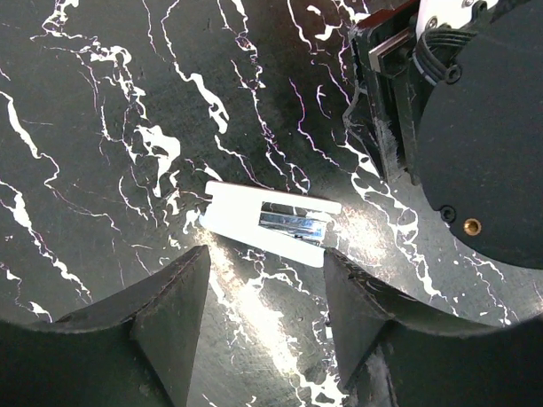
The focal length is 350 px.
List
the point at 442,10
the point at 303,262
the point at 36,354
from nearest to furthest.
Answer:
the point at 36,354, the point at 442,10, the point at 303,262

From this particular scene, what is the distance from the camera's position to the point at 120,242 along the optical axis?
28.2cm

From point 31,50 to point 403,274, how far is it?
0.35 metres

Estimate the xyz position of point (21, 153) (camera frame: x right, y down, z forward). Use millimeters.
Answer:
(-199, -40, 273)

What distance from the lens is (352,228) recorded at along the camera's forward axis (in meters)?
0.29

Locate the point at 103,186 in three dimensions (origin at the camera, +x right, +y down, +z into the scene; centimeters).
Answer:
(-13.6, -1.4, 27.8)

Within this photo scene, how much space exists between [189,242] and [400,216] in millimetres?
179

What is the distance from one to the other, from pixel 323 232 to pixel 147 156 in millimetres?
153

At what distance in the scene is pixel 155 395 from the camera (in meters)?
0.08

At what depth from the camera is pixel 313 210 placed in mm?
289

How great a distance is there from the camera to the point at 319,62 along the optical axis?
0.929 feet

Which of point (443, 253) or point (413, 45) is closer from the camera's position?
point (413, 45)

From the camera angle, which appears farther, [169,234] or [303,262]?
[169,234]

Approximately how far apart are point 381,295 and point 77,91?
0.28m

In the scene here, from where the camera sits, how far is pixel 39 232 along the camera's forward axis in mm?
277

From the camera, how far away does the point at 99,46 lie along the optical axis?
272 millimetres

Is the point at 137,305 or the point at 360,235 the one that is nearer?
the point at 137,305

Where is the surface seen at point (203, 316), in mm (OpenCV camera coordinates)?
(-57, 95, 290)

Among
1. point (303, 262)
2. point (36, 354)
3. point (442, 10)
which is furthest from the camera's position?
point (303, 262)

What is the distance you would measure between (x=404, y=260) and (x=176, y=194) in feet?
0.66

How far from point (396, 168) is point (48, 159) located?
26.4 cm

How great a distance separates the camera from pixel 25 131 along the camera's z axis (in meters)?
0.27

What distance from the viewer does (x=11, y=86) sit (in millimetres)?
270
